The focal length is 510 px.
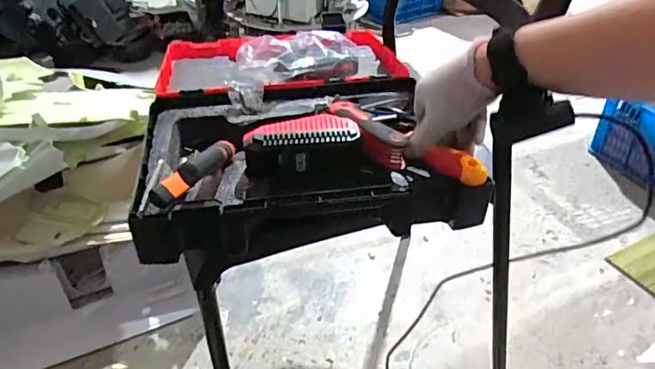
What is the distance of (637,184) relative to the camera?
4.515ft

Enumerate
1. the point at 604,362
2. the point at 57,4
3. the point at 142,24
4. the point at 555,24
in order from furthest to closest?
1. the point at 142,24
2. the point at 57,4
3. the point at 604,362
4. the point at 555,24

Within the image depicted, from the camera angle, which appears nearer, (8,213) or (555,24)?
(555,24)

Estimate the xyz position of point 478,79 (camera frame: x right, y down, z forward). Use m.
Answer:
(0.136, -0.094, 0.458)

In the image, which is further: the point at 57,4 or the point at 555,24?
the point at 57,4

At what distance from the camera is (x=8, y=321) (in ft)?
2.987

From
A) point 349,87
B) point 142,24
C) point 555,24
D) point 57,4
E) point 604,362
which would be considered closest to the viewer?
point 555,24

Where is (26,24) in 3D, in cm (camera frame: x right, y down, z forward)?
(-97.0, -51.7, 164.3)

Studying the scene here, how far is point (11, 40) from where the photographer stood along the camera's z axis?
1662mm

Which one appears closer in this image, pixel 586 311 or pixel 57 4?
pixel 586 311

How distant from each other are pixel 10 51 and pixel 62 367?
47.92 inches

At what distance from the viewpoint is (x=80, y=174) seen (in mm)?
957

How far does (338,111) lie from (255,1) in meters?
1.400

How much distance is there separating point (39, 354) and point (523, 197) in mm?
1154

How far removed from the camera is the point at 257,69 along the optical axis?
702mm

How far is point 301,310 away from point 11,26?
1370 mm

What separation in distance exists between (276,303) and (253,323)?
0.063m

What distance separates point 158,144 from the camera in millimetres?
618

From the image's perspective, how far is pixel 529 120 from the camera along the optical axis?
460mm

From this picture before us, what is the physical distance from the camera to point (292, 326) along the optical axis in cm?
99.4

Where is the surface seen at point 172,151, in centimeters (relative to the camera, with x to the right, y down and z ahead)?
(-18.7, -4.0, 61.6)

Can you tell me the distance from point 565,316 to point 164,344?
78.8 cm

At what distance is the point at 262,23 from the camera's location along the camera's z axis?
184.7 cm
